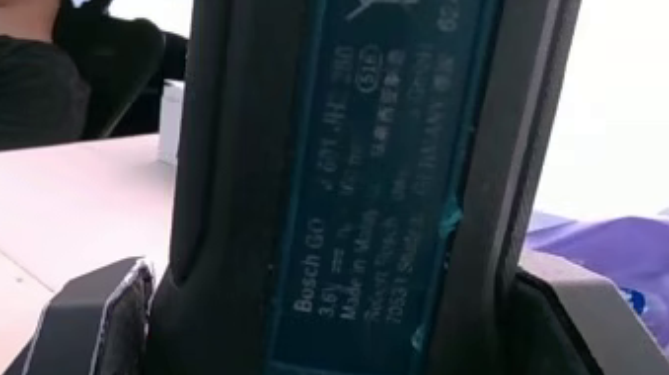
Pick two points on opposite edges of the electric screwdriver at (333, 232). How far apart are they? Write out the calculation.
True size ~ 3.2 cm
Endpoints: (175, 214), (518, 255)
Size in the image = sqrt((518 - 175)**2 + (255 - 214)**2) = 345 px
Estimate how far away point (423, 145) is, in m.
0.065
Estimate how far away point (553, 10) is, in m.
0.063
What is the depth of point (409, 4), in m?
0.062
